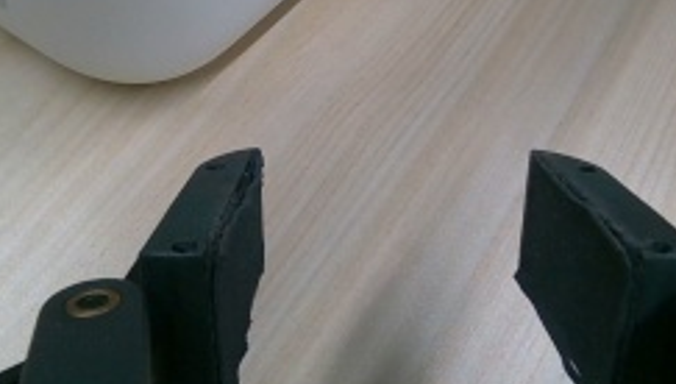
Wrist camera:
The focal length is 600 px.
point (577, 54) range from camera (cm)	18.3
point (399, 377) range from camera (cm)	13.5
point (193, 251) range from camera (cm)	7.3
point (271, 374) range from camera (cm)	13.3
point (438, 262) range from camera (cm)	14.8
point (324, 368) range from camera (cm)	13.5
